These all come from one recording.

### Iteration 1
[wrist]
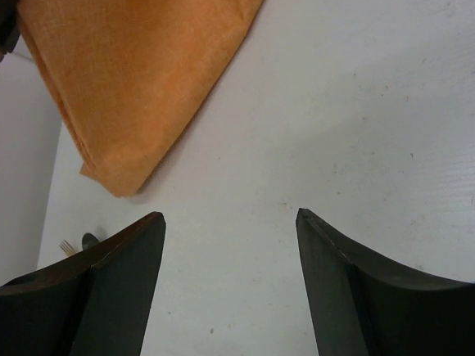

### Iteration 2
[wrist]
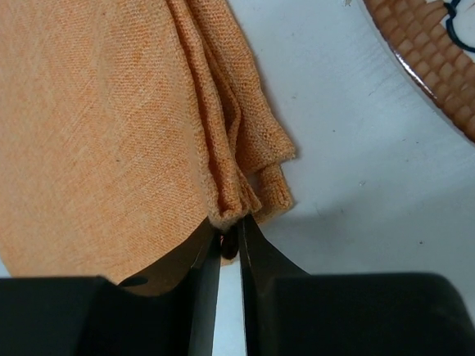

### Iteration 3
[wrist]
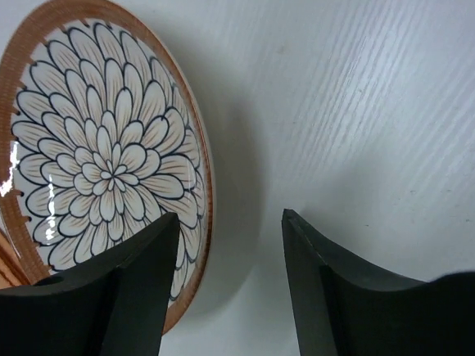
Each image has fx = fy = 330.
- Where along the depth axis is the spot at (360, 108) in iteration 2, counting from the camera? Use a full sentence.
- Looking through the camera, the spot at (360, 108) in iteration 2 is about 11.6 centimetres away.
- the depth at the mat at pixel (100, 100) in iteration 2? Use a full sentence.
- Along the camera's viewing axis, the mat at pixel (100, 100) in iteration 2 is 19.7 centimetres out.
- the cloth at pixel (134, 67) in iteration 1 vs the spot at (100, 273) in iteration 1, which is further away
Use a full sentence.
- Of the cloth at pixel (134, 67) in iteration 1 and the spot at (100, 273) in iteration 1, the one farther from the camera is the cloth at pixel (134, 67) in iteration 1.
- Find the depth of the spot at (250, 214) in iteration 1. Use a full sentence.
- The image puts the spot at (250, 214) in iteration 1 at a depth of 31.3 centimetres.
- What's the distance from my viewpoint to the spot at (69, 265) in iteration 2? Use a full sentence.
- The spot at (69, 265) in iteration 2 lies at roughly 29.6 centimetres from the camera.
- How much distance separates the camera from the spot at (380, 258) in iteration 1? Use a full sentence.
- Seen from the camera, the spot at (380, 258) in iteration 1 lies at a depth of 8.9 centimetres.
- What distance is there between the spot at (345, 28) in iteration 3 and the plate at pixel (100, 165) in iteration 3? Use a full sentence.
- The direct distance between the spot at (345, 28) in iteration 3 and the plate at pixel (100, 165) in iteration 3 works out to 18.3 centimetres.
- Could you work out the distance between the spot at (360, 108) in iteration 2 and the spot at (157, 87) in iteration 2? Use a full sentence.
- As the crow flies, the spot at (360, 108) in iteration 2 to the spot at (157, 87) in iteration 2 is 9.5 centimetres.
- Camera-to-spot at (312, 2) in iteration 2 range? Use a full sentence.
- From the lens, the spot at (312, 2) in iteration 2 is about 11.7 centimetres away.
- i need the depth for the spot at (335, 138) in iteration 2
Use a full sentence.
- The z-distance from the camera to the spot at (335, 138) in iteration 2 is 12.4 centimetres.
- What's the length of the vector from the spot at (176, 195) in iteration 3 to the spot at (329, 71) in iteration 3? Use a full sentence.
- The straight-line distance between the spot at (176, 195) in iteration 3 and the spot at (329, 71) in iteration 3 is 11.5 centimetres.
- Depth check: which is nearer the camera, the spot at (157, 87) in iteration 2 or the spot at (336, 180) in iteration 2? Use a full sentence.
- Of the spot at (157, 87) in iteration 2 and the spot at (336, 180) in iteration 2, the lower depth value goes to the spot at (336, 180) in iteration 2.
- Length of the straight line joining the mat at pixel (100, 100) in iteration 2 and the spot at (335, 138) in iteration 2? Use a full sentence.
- From the mat at pixel (100, 100) in iteration 2 to the spot at (335, 138) in iteration 2 it is 14.5 centimetres.
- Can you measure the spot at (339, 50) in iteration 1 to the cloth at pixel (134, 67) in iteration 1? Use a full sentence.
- The straight-line distance between the spot at (339, 50) in iteration 1 and the cloth at pixel (134, 67) in iteration 1 is 22.7 centimetres.
